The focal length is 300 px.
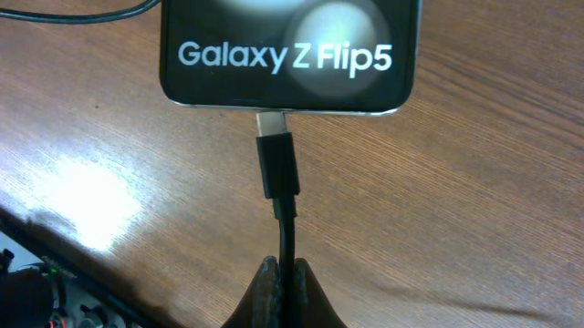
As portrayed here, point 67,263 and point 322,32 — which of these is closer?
point 322,32

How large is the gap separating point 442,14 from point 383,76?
26.1 cm

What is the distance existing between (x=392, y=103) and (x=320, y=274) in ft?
0.75

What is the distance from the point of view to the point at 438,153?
0.27m

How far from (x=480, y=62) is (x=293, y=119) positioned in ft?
0.59

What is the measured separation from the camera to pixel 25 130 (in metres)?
0.35

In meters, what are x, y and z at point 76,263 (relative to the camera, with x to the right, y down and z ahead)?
(-0.235, 0.111, 0.323)

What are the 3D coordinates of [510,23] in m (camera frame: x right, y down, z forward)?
(0.200, -0.127, 0.265)

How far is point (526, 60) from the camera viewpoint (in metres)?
0.26

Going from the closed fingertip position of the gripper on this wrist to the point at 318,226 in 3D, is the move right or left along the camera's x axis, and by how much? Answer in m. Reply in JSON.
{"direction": "right", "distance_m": 0.027}

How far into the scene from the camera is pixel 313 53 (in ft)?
0.26

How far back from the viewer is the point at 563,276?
0.24 meters

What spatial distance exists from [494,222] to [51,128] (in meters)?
0.48

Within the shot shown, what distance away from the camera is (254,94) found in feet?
0.27

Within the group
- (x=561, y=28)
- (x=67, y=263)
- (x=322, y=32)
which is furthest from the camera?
(x=67, y=263)

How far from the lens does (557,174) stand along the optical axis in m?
0.24

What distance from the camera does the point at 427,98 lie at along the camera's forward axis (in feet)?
0.89

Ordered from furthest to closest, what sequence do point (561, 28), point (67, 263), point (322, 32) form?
1. point (67, 263)
2. point (561, 28)
3. point (322, 32)

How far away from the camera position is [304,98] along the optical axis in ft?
0.26

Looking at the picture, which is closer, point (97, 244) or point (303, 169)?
point (303, 169)

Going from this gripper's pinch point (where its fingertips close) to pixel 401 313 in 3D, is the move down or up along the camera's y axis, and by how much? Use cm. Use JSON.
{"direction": "down", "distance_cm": 9.7}

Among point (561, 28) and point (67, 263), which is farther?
point (67, 263)

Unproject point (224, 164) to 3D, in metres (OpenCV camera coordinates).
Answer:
(-0.067, 0.001, 0.302)

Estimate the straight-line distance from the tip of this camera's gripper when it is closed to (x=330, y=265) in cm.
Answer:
19.1

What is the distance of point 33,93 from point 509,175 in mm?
522

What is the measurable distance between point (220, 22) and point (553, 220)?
0.984 ft

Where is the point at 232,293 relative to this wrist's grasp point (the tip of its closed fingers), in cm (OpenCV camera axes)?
(-5.5, 9.2, 19.2)
